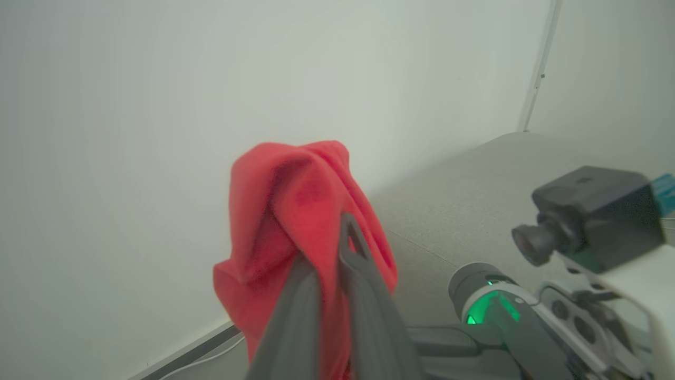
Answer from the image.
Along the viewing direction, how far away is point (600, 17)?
1.095 m

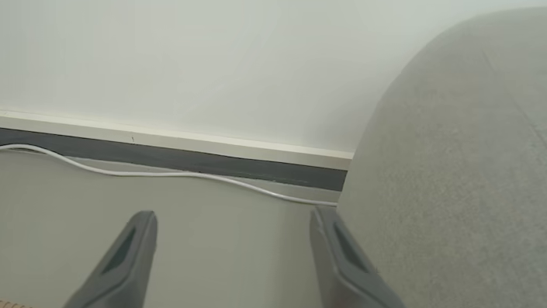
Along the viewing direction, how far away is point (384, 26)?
0.439 m

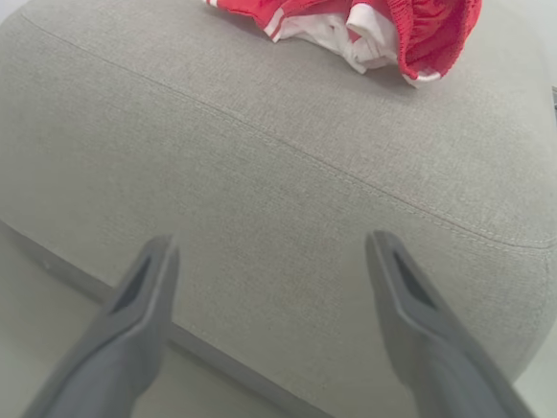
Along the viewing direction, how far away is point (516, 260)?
0.324 m

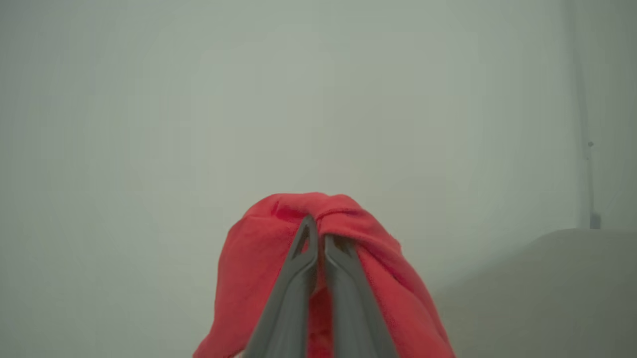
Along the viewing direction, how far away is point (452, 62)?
0.676 m

